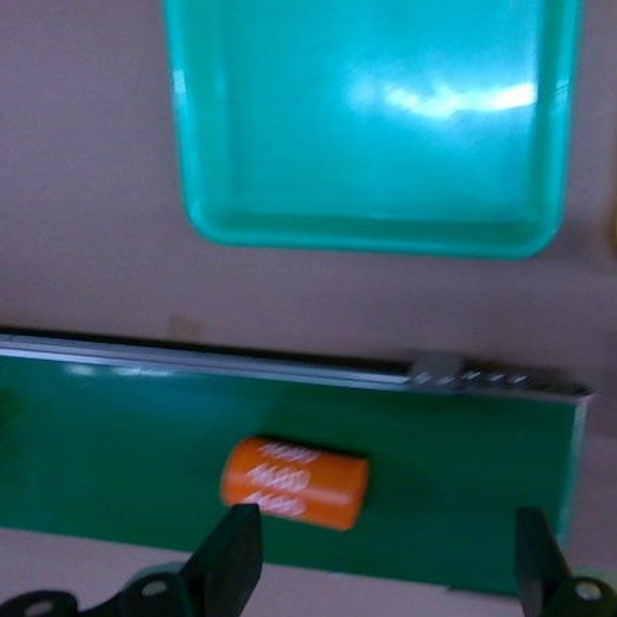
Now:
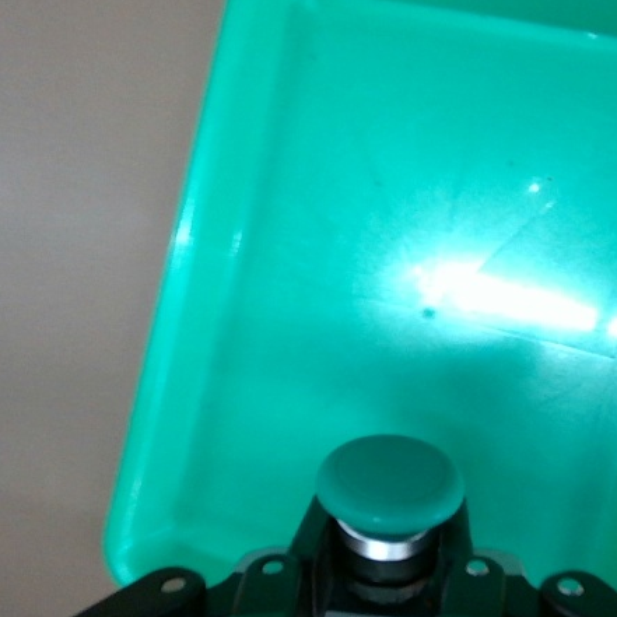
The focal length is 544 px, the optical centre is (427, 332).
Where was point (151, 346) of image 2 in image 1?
[169, 51]
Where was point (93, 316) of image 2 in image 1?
[118, 54]
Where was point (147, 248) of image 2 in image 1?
out of view
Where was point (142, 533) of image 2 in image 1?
[207, 203]
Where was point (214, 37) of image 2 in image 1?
out of view
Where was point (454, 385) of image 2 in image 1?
[401, 32]
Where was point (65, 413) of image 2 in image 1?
[124, 138]
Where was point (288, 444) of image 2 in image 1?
[291, 114]
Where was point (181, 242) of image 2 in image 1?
out of view
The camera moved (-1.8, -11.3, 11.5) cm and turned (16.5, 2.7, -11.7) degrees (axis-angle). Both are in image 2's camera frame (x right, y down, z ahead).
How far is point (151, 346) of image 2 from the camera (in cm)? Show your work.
Same point in image 1: (169, 51)
Lens distortion: small
Without the rotation = (169, 51) rotated by (-16.5, -2.7, 11.7) degrees = (209, 181)
Shift in y = 181 - 346 = -165 px
Pixels from centre = 181 - 332 = -151 px
Depth = (focal length · move down - pixels from centre · move ahead) / shift = (544 · (-11.3) - (-151) · 11.5) / (-165) = (-6147.2 - (-1736.5)) / (-165) = -4410.7 / (-165) = 26.7 cm
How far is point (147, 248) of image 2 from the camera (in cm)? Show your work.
Same point in image 1: out of view, so can't triangulate
Depth ≈ 28.6 cm
